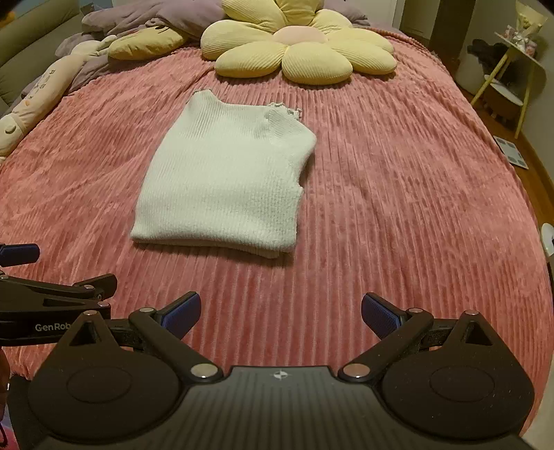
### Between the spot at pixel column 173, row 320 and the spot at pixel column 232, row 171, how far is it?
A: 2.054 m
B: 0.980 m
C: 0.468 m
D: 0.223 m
D: 0.223 m

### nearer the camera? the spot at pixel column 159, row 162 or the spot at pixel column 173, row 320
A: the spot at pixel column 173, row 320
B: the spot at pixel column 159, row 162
A: the spot at pixel column 173, row 320

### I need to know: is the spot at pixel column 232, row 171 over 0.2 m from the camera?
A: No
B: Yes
B: Yes

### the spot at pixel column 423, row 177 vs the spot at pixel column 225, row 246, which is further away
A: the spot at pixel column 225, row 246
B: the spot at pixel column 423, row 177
B: the spot at pixel column 423, row 177

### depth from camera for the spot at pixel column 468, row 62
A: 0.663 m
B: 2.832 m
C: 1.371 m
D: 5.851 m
C: 1.371 m

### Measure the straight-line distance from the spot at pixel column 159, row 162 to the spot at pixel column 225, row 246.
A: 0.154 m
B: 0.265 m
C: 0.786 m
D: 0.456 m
A: 0.154 m

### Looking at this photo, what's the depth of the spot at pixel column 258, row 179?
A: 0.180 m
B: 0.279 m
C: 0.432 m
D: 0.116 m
B: 0.279 m

